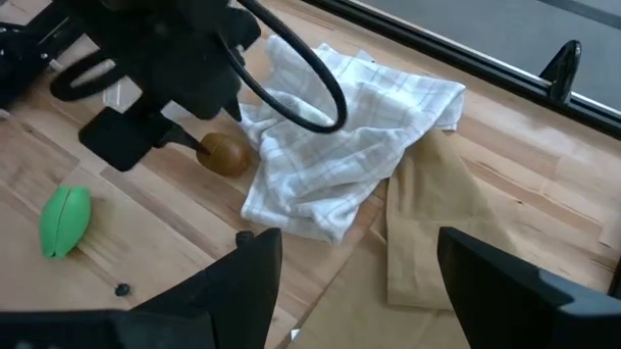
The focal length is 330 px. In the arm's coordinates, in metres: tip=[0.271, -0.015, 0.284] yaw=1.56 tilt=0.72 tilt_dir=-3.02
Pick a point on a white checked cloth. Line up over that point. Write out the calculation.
White checked cloth: at (320, 172)
Where the gripper would land: (371, 287)
Error right in the picture ≈ -0.056 m
Error up in the picture ≈ 0.131 m
Picture right, in the arm's axes = (cos(yaw), sin(yaw)) = (cos(1.56), sin(1.56)) = (0.011, 1.000)
Picture up, in the arm's axes = (-sin(yaw), cos(yaw)) = (-1.000, 0.011)
Move = error right * picture right + error up * picture up = -0.056 * (0.011, 1.000) + 0.131 * (-1.000, 0.011) = (-0.132, -0.055) m
Goal = tip + move = (0.271, -0.015) + (-0.132, -0.055) = (0.139, -0.070) m
Length of the move = sqrt((-0.132)^2 + (-0.055)^2) = 0.143 m
Lined up already (within 0.02 m)? 0.143 >= 0.02, so no
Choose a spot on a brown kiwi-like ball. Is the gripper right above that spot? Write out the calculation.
Brown kiwi-like ball: at (227, 161)
Where the gripper would land: (371, 287)
Error right in the picture ≈ -0.174 m
Error up in the picture ≈ 0.149 m
Picture right, in the arm's axes = (cos(yaw), sin(yaw)) = (cos(1.56), sin(1.56)) = (0.011, 1.000)
Picture up, in the arm's axes = (-sin(yaw), cos(yaw)) = (-1.000, 0.011)
Move = error right * picture right + error up * picture up = -0.174 * (0.011, 1.000) + 0.149 * (-1.000, 0.011) = (-0.151, -0.172) m
Goal = tip + move = (0.271, -0.015) + (-0.151, -0.172) = (0.120, -0.187) m
Length of the move = sqrt((-0.151)^2 + (-0.172)^2) = 0.229 m
Lined up (within 0.02 m)? 0.229 >= 0.02, so no
